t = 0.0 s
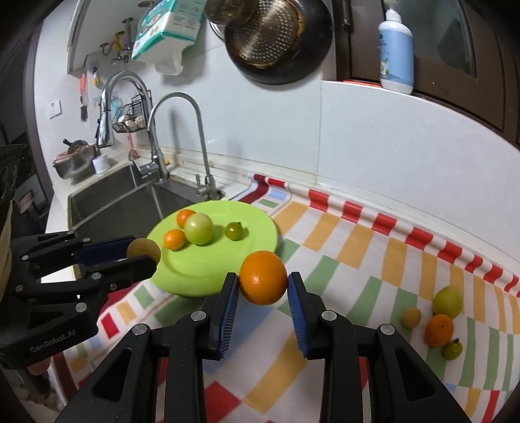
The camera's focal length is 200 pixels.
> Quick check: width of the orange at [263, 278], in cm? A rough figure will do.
3 cm.
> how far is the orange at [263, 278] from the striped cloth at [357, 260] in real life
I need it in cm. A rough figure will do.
22 cm.
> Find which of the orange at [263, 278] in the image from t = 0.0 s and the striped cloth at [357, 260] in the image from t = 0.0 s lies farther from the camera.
The striped cloth.
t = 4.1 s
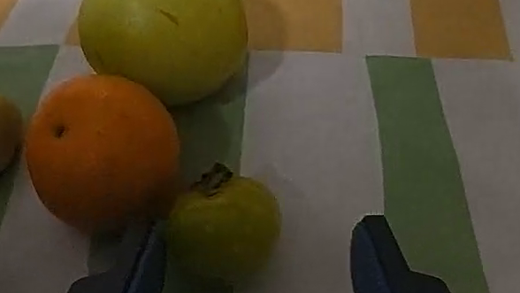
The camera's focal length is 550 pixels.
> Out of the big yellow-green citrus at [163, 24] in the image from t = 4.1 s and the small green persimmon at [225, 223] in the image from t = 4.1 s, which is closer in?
The small green persimmon.
